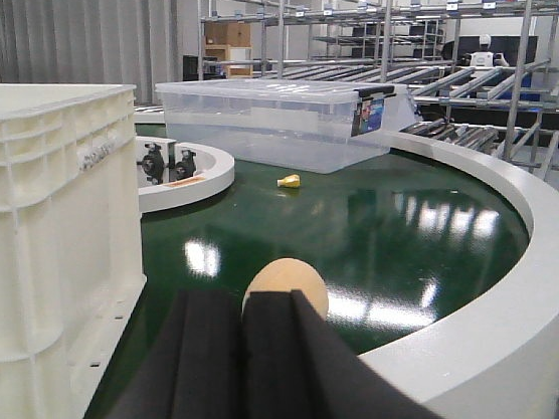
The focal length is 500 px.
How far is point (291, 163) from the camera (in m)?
1.17
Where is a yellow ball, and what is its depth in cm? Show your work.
Position in the image: (287, 280)
Edges: (252, 279), (327, 291)
Size in pixels = √((327 - 252)² + (291 - 279)²) = 76 px
Real size ≈ 6.9 cm
Distance from the camera = focal length × real size / size in pixels = 500 × 6.9 / 76 = 45.4 cm
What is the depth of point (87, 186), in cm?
39.7
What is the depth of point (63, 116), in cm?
32.8
